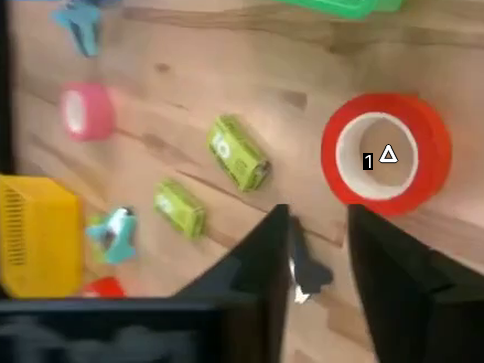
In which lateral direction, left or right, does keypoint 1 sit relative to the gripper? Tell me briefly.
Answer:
Should be right.
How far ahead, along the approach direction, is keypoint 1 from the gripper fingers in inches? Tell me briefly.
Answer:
About 3.6 inches along the axis.
